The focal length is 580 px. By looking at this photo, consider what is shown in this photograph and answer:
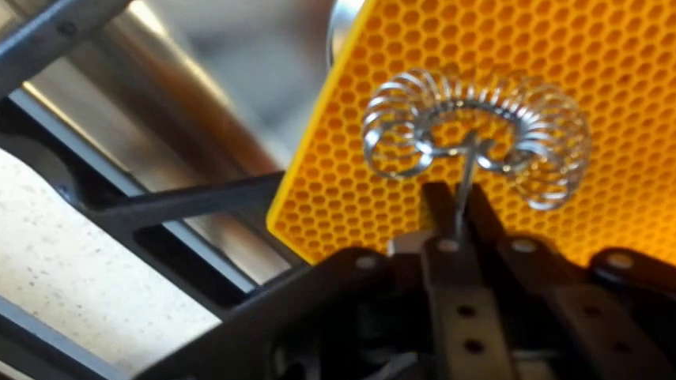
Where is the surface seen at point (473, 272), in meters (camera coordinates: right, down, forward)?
(0.027, 0.017, 0.119)

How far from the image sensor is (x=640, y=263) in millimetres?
119

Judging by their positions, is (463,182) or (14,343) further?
(14,343)

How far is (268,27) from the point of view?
235 millimetres

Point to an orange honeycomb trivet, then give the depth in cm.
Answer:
[663, 72], 16.9 cm

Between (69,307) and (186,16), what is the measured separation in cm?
17.4

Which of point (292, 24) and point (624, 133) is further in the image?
point (292, 24)

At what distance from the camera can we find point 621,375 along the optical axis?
0.083m

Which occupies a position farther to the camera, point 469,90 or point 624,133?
point 624,133

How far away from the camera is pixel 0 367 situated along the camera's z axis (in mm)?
326

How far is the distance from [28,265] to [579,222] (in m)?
0.252

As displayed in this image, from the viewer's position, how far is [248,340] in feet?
0.322

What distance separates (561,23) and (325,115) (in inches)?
2.83

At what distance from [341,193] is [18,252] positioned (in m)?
0.178

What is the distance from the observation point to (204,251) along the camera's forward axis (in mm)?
240

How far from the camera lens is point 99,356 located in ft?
1.110

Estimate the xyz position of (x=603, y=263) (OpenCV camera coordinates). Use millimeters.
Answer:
(55, 15, 121)

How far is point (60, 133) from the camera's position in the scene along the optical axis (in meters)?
0.206

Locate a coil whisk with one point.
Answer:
(473, 159)
